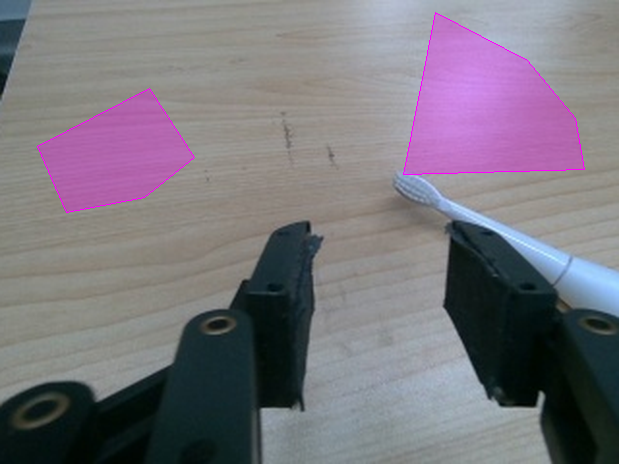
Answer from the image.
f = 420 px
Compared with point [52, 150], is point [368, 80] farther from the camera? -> yes
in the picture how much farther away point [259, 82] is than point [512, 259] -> about 174 millimeters
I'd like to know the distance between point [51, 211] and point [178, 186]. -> about 57 millimeters
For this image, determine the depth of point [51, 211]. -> about 199 millimeters
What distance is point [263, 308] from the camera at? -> about 76 millimeters
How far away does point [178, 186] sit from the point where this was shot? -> about 208 millimeters
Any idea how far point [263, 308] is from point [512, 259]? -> about 50 millimeters
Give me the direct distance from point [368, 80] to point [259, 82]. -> about 67 millimeters
